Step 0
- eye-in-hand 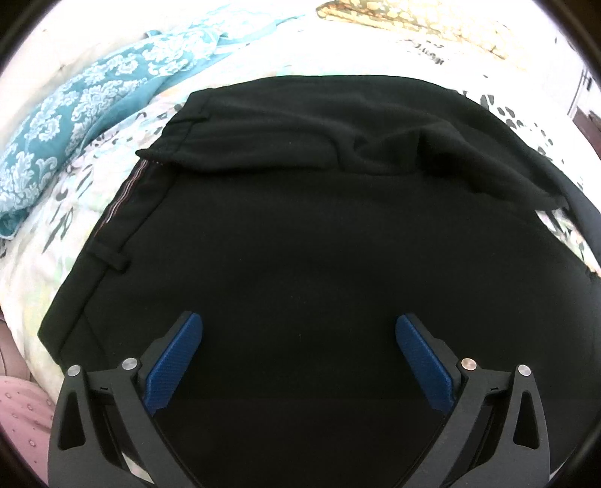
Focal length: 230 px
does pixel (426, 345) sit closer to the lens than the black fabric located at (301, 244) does yes
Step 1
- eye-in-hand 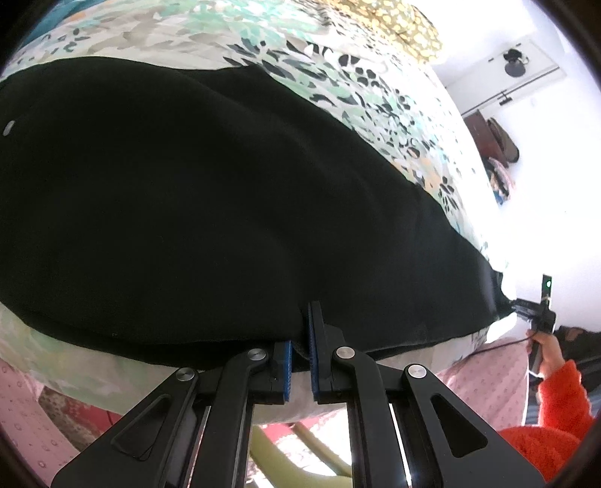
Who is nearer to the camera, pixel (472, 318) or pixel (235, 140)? pixel (235, 140)
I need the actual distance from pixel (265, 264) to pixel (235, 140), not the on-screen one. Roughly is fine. approx. 8 cm
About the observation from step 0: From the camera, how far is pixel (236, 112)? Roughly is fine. approx. 18 cm
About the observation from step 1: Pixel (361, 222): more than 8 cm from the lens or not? yes
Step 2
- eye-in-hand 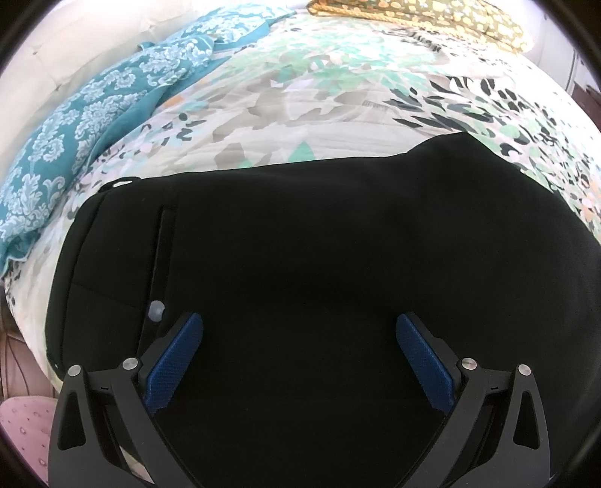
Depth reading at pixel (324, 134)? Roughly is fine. approx. 19 cm
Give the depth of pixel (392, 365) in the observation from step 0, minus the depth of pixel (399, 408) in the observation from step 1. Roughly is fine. 3 cm
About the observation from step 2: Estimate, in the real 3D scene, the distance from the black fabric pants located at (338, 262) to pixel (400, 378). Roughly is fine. approx. 6 cm
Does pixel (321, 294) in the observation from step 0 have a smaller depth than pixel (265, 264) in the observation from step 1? yes
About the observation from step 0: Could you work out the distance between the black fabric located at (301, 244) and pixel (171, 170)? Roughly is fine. approx. 13 cm
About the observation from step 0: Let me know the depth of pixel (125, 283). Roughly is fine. approx. 11 cm
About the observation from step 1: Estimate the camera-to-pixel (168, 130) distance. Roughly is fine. approx. 12 cm
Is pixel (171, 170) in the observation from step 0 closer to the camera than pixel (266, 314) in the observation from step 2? no
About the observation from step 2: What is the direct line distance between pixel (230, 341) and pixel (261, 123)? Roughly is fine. approx. 22 cm
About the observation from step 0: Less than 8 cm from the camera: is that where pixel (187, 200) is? no
